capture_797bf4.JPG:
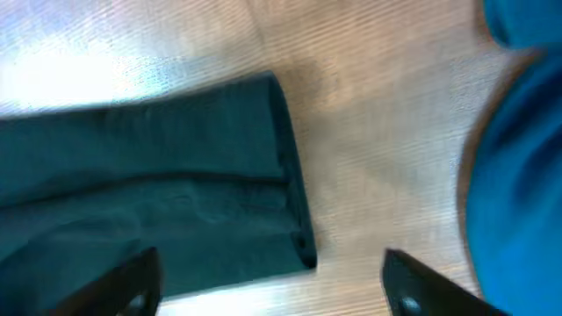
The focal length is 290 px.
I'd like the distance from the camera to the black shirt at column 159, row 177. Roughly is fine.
Around 0.18 metres.
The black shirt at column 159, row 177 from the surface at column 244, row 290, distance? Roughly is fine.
About 0.10 metres apart.
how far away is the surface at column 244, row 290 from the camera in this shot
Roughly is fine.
The camera is 0.20 metres from the surface at column 244, row 290.
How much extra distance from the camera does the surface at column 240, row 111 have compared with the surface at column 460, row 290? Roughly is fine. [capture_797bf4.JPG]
By about 0.09 metres.
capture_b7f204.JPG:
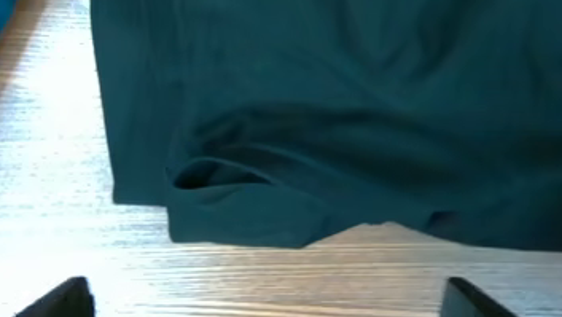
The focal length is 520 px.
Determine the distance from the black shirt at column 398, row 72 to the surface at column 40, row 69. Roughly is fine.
Roughly 0.20 metres.
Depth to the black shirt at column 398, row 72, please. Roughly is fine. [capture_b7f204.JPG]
0.28 metres, roughly.
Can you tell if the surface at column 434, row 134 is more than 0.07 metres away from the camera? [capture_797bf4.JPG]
Yes.
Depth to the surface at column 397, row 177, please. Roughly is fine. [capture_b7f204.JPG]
Roughly 0.30 metres from the viewpoint.
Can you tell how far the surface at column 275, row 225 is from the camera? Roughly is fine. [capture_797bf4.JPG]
Around 0.18 metres.
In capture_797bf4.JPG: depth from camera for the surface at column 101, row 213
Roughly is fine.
Roughly 0.19 metres from the viewpoint.
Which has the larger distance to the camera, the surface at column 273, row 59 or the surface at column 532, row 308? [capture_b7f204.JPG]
It's the surface at column 532, row 308.
